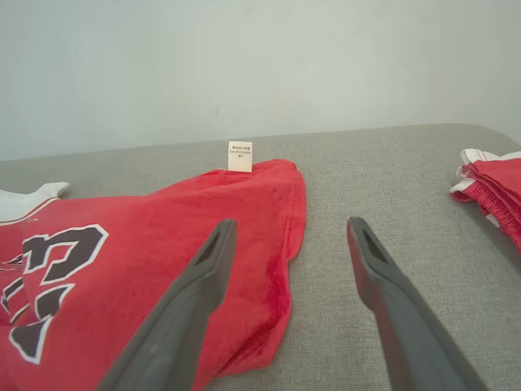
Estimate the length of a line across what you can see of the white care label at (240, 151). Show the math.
True size ≈ 3.0 cm
Endpoints: (240, 141), (240, 170)
Apparent size = 170 − 141 = 29 px
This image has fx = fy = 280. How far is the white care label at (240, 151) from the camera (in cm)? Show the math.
Depth = focal length × true size ÷ apparent size = 280 × 3.0 ÷ 29 = 29.0 cm
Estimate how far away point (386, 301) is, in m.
0.077
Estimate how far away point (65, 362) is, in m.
0.124
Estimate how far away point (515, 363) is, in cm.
17.0
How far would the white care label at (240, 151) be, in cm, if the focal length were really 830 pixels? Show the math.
Depth = focal length × true size ÷ apparent size = 830 × 3.0 ÷ 29 = 85.9 cm
